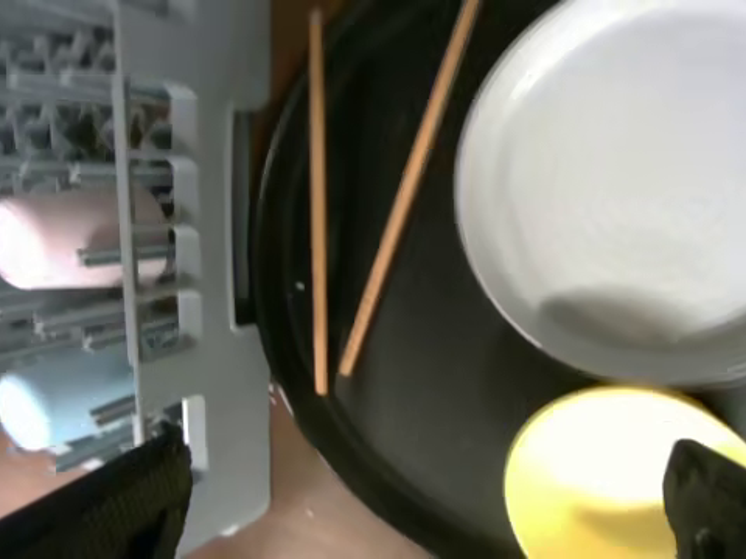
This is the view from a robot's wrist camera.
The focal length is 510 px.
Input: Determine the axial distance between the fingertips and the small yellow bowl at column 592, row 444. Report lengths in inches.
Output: About 5.5 in.
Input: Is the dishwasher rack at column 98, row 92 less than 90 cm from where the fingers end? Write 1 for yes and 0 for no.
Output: 1
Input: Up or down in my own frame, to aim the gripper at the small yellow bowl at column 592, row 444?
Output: Down.
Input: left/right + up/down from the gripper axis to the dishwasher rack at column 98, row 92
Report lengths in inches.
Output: Left: 9.9 in, up: 1.6 in.
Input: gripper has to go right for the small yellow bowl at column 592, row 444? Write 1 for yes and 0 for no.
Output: 1
